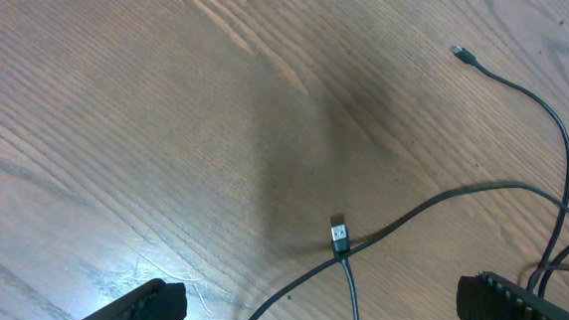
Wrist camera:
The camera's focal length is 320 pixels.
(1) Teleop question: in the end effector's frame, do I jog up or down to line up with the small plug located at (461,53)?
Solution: up
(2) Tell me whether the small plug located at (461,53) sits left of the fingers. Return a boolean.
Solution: false
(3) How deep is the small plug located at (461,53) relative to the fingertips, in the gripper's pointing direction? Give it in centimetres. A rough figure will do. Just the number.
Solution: 31
